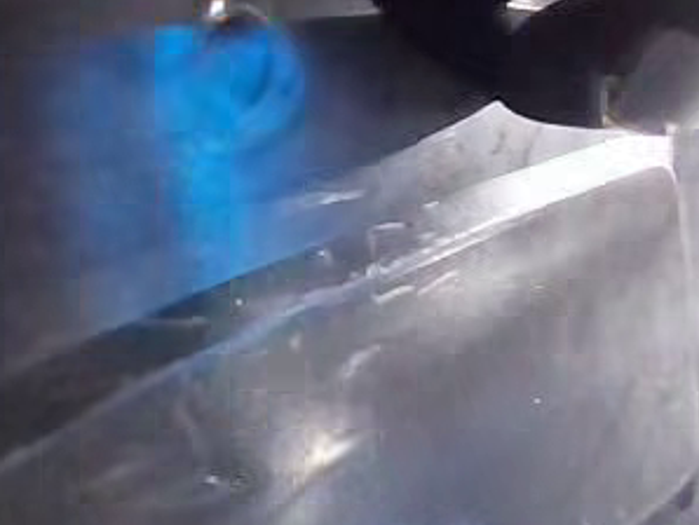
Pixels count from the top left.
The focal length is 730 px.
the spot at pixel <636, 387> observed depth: 180mm
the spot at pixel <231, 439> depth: 96mm
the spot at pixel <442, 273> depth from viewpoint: 127mm
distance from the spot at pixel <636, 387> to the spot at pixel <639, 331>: 13mm
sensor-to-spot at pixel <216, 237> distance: 97mm
